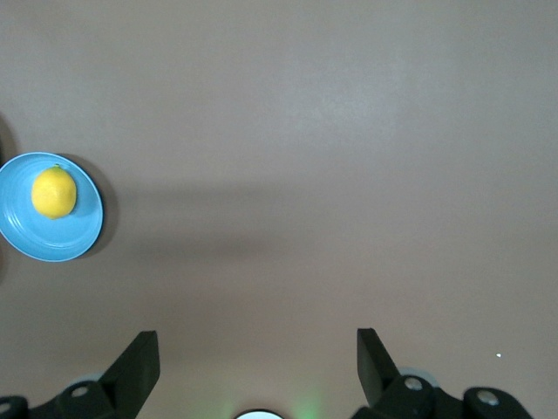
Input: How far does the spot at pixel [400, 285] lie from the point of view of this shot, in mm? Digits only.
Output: 639
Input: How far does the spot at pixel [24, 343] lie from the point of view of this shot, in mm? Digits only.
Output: 680
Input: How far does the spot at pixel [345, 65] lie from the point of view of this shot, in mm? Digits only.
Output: 561
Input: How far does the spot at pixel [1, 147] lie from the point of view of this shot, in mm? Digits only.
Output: 598
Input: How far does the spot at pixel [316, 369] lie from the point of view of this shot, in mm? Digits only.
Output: 679
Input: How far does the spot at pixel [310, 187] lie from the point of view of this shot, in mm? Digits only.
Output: 604
